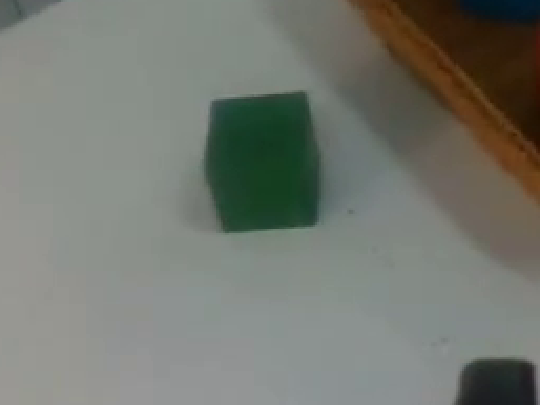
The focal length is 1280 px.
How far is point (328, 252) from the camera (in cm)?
63.9
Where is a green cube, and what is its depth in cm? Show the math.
Location: (261, 158)
Edge pixels: (256, 98), (266, 227)
Size in the image = √((266 - 256)² + (227 - 98)²) = 129 px
Actual size ≈ 6.5 cm
Distance = focal length × actual size / size in the image = 1280 × 6.5 / 129 = 64.5 cm
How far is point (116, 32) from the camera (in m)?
0.777
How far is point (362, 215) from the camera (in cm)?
65.7
